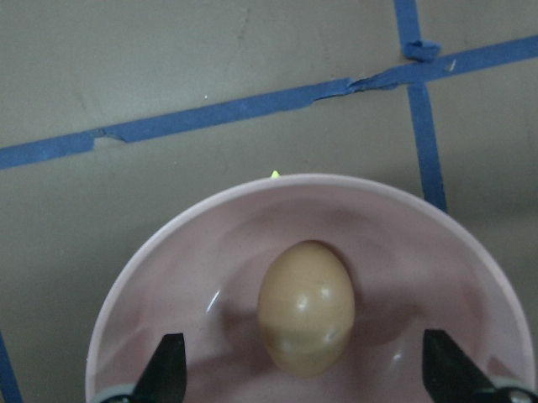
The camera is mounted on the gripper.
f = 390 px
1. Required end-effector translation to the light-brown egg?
Right by 0.3 cm, up by 1.7 cm, forward by 0.6 cm.
